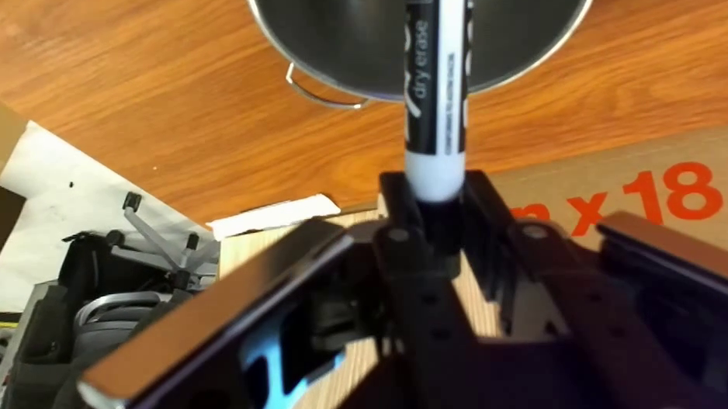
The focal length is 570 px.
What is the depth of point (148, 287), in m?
2.09
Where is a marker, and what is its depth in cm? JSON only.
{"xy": [429, 79], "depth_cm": 14.5}
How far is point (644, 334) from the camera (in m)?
0.09
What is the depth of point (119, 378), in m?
0.09
